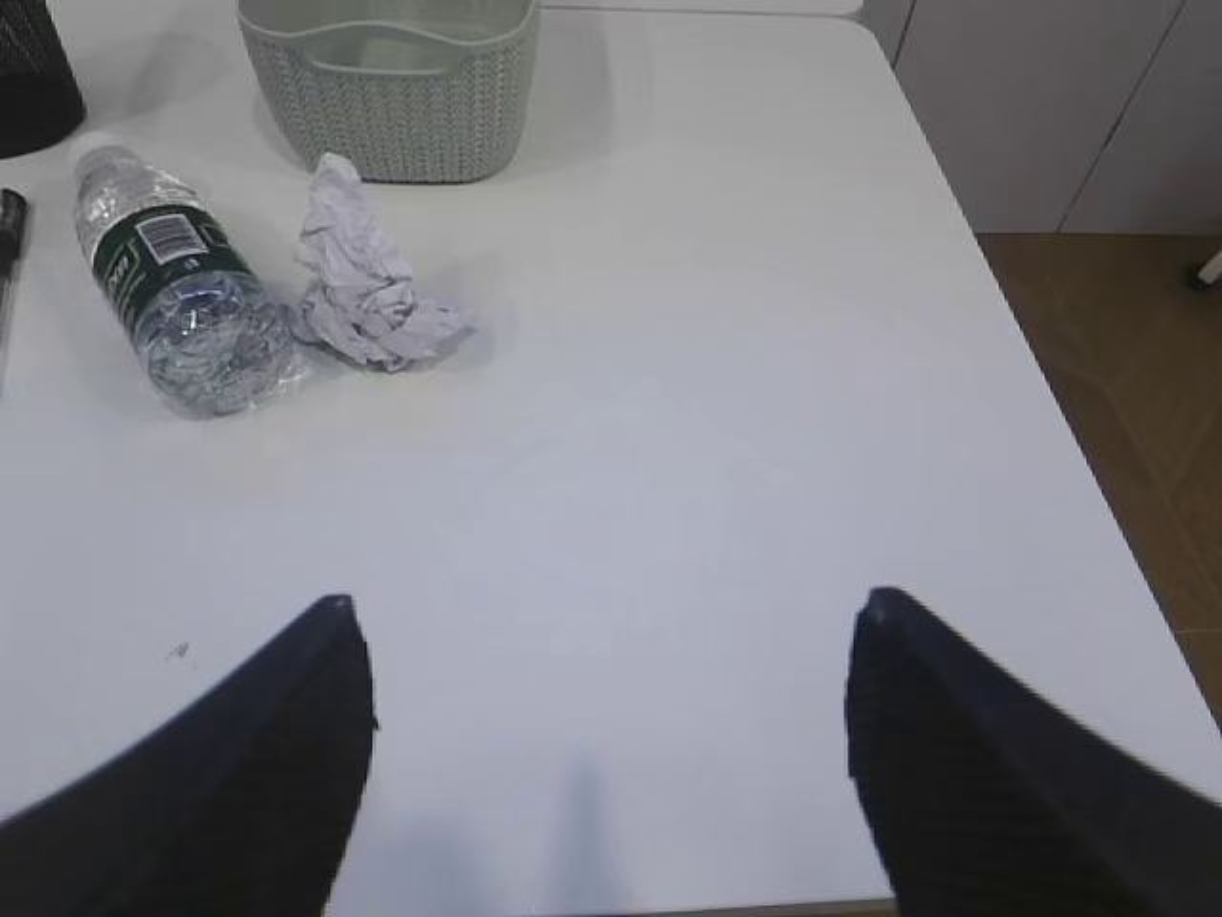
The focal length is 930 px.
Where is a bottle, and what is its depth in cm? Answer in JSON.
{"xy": [174, 285], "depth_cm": 38.7}
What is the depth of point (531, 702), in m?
0.343
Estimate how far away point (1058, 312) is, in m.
1.514
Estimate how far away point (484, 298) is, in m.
0.479
